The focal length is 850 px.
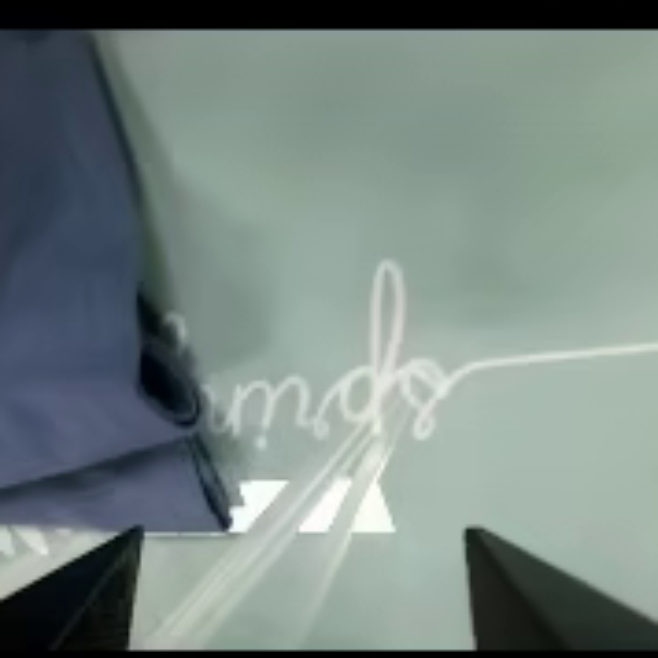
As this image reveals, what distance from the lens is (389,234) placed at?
20.9 centimetres

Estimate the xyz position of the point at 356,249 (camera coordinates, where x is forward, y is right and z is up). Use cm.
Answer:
(21.5, 0.7, 2.0)

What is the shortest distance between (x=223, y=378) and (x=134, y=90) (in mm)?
85

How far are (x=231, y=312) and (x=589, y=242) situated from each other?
10.1 centimetres

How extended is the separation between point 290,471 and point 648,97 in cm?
14.6

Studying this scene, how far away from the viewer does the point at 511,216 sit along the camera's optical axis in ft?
0.636

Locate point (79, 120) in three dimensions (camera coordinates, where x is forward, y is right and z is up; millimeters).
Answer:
(228, -67, 56)

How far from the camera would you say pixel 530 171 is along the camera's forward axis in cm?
18.8

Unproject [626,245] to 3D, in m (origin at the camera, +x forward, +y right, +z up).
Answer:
(0.186, 0.064, 0.018)

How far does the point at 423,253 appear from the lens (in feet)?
0.681

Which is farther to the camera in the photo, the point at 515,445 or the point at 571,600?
the point at 515,445

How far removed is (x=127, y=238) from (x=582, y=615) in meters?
0.156

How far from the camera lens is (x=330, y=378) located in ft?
0.779

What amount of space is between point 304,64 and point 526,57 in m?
0.051

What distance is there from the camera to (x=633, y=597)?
227mm

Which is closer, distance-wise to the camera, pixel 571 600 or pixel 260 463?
pixel 571 600

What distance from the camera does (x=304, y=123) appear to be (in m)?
0.207

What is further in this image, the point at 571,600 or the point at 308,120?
the point at 308,120

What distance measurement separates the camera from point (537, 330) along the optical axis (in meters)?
0.204

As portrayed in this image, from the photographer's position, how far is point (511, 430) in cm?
21.9

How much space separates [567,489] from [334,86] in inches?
4.59
